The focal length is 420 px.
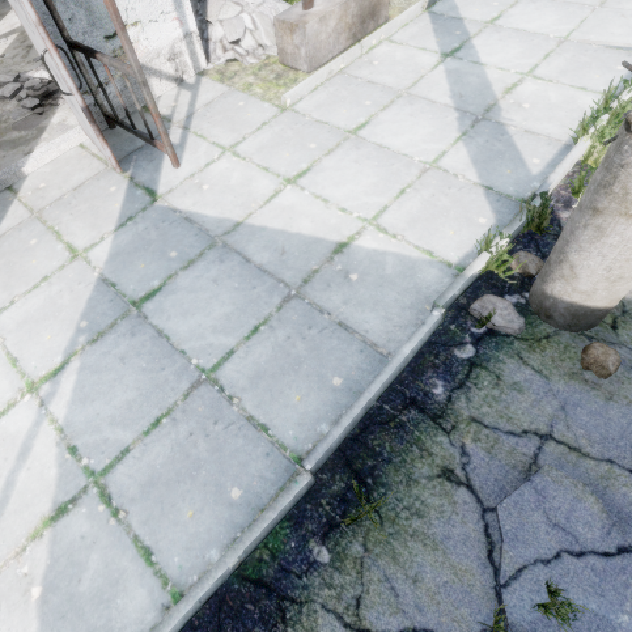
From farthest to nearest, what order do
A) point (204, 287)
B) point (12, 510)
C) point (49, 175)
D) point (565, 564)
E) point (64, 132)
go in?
point (64, 132)
point (49, 175)
point (204, 287)
point (12, 510)
point (565, 564)

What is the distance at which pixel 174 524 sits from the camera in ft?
8.57

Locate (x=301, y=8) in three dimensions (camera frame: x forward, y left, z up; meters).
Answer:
(5.23, 0.20, 4.00)

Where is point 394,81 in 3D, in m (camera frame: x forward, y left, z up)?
(5.16, -0.96, 2.93)

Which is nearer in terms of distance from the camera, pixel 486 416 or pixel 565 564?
pixel 565 564

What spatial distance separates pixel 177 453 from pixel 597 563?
2467 mm

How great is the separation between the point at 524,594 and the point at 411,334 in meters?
1.61

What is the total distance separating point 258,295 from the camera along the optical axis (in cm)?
352

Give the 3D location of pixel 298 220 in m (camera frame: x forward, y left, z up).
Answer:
(3.97, 0.18, 0.93)

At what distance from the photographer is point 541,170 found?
4080 mm

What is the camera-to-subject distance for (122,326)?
3.44 metres

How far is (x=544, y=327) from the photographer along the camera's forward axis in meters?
3.18

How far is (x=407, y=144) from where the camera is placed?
4.46 metres

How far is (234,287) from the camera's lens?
3588 millimetres

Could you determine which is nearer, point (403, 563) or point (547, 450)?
point (403, 563)

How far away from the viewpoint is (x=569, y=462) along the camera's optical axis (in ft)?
8.80

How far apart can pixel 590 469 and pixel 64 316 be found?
404cm

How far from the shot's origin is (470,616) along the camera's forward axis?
2.31 metres

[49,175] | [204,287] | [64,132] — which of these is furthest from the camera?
[64,132]

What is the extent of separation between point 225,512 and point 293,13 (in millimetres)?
5696

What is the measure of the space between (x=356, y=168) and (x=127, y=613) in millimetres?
4039

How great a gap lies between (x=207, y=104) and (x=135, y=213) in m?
2.08
